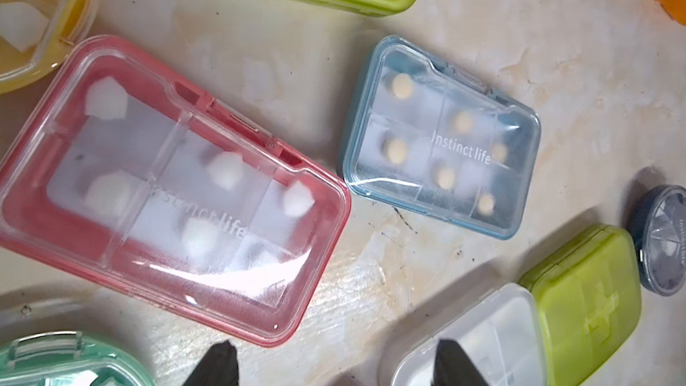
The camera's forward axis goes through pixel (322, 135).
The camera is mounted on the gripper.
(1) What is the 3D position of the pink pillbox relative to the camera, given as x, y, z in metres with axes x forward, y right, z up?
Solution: [0.149, -0.054, -0.019]
